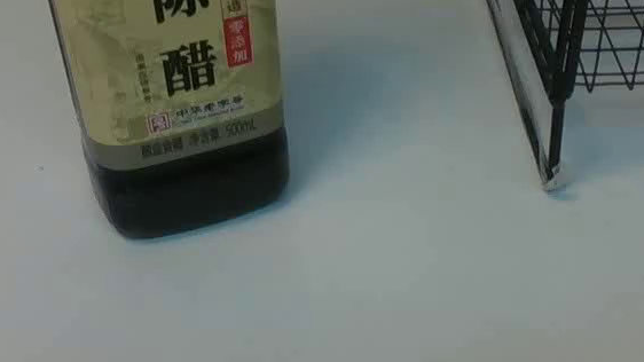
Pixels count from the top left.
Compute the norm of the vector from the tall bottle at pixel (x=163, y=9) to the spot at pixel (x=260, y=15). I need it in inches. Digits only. 1.3
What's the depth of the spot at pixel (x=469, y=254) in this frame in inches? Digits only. 14.1
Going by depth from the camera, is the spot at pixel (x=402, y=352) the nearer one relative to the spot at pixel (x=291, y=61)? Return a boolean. True
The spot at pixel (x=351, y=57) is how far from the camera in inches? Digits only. 17.7
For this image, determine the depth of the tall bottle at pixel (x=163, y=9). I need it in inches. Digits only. 12.3
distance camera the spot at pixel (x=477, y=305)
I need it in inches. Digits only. 13.4
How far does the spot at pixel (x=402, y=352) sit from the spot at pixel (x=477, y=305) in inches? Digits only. 1.3
